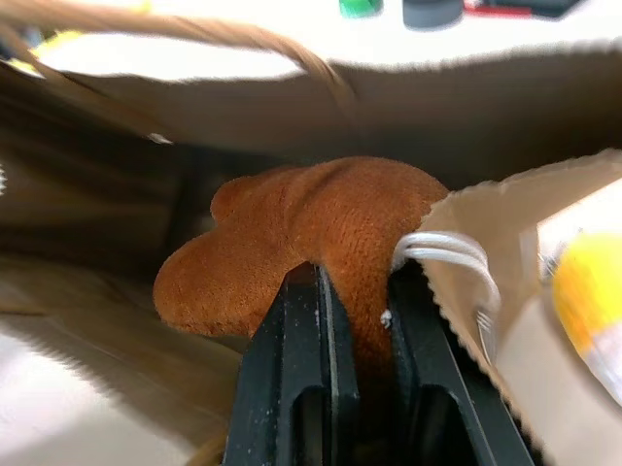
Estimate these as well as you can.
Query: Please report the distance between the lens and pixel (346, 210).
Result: 0.082 m
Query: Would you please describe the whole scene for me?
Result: A black gripper is reaching into an open brown paper bag, with a soft, fuzzy reddish-brown item at its fingers. A twisted tan handle crosses the top of the view, and a white cord loops near the right-hand finger. Outside the bag there is a bright white surface with a few blurry objects, including something yellow at the right edge.
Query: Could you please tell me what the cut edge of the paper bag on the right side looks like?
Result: Zigzag, like small teeth
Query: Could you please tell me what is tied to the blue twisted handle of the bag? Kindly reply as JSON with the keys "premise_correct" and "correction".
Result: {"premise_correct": false, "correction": "The twisted handle of the bag is tan or light brown, not blue, and nothing is clearly seen tied to it."}
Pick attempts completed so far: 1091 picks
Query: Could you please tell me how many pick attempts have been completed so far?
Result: 1091 picks
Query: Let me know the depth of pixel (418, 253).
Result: 0.071 m
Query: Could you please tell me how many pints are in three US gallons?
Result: 24 US pints
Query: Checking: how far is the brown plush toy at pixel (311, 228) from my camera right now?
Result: 0.088 m
